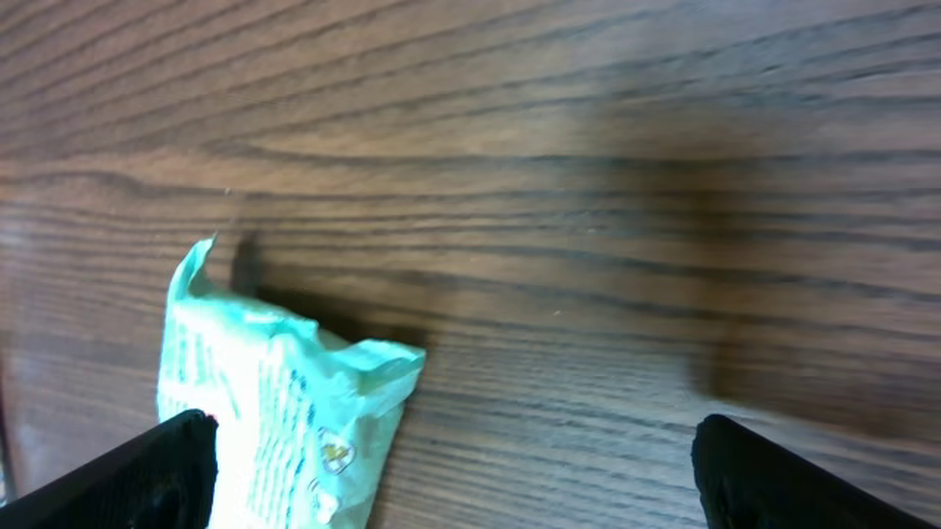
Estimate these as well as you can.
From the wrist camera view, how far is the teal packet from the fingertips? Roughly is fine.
46 millimetres
